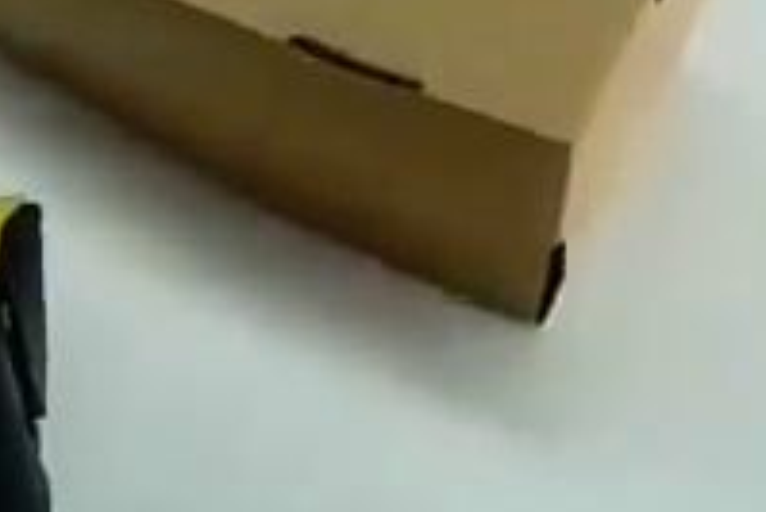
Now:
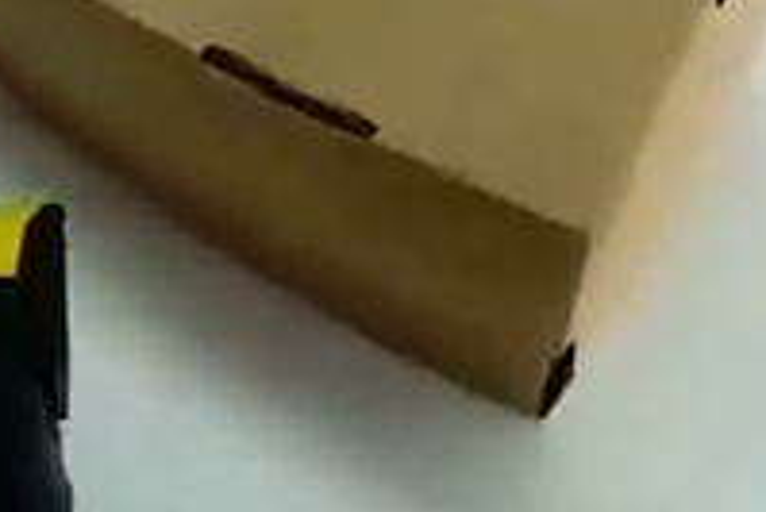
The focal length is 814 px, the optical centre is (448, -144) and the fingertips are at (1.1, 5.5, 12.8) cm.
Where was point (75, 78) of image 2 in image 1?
[134, 71]
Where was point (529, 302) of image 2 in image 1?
[523, 208]
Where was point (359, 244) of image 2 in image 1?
[389, 180]
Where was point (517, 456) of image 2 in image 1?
[517, 354]
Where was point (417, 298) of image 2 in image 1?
[434, 222]
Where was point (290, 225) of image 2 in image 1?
[328, 172]
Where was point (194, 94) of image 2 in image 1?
[249, 65]
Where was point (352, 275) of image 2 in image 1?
[378, 210]
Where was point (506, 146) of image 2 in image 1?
[499, 87]
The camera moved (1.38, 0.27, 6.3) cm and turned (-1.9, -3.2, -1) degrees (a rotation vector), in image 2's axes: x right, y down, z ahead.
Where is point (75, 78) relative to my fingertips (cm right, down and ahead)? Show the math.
In image 1: (134, 71)
Lens distortion: too large to triangulate
Estimated depth ≈ 20.5 cm
Right of the camera ≈ -10.5 cm
Down from the camera ≈ 6.2 cm
Offset = (right, down, depth) - fingertips = (-10.5, 6.2, 20.5) - (1.1, 5.5, 12.8) = (-11.6, 0.7, 7.7) cm
Between the fingers? no
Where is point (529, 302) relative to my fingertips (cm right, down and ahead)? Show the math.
In image 1: (523, 208)
Lens distortion: too large to triangulate
Estimated depth ≈ 13.3 cm
Right of the camera ≈ 1.5 cm
Down from the camera ≈ 8.2 cm
Offset = (right, down, depth) - fingertips = (1.5, 8.2, 13.3) - (1.1, 5.5, 12.8) = (0.4, 2.7, 0.5) cm
Between the fingers? no
